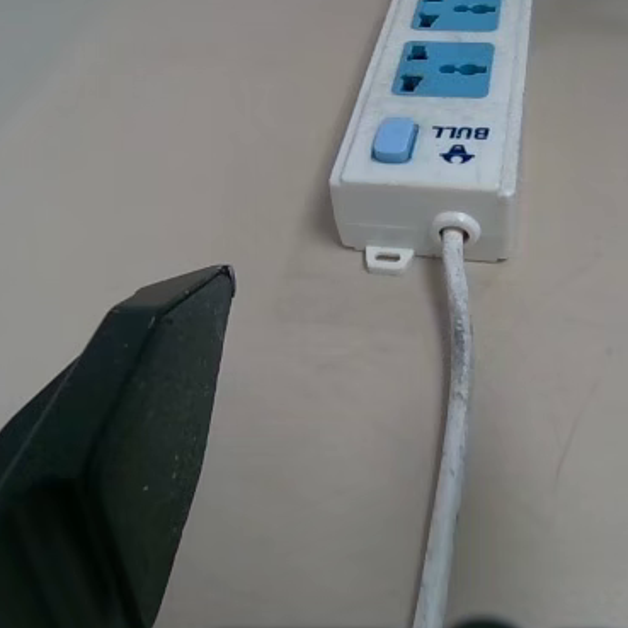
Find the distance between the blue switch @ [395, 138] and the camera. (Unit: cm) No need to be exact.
approx. 21cm
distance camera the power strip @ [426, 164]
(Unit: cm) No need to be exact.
approx. 20cm
